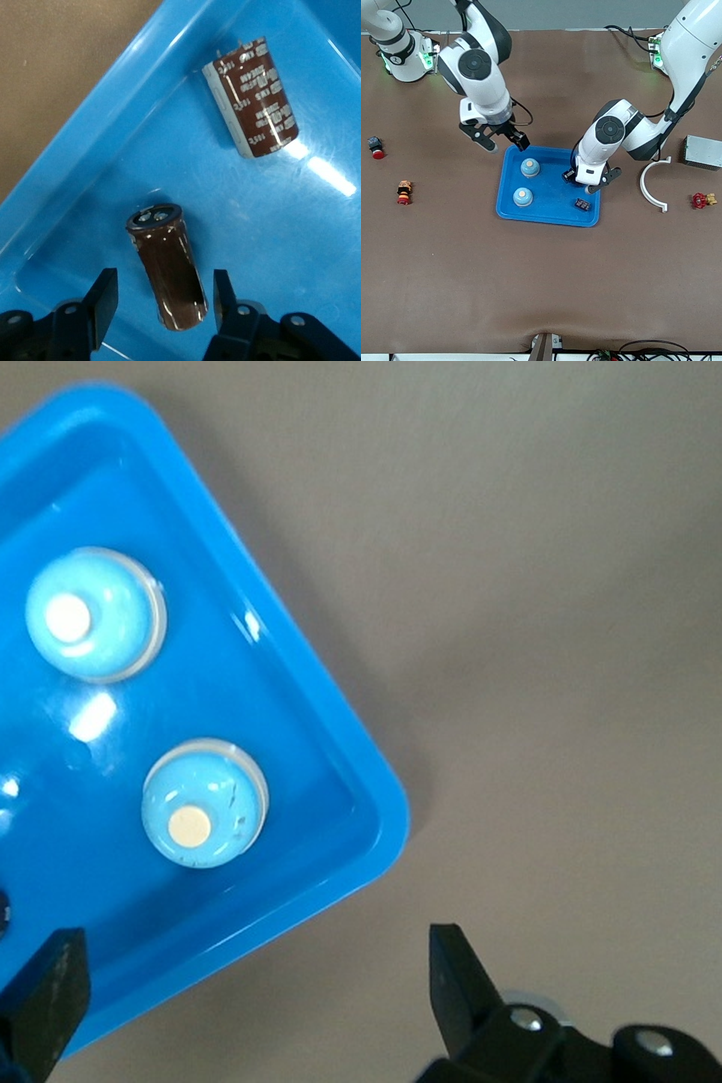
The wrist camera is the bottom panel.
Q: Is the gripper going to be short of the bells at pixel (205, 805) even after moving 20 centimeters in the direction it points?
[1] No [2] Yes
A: [1] No
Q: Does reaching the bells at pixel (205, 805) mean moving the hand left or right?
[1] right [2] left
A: [2] left
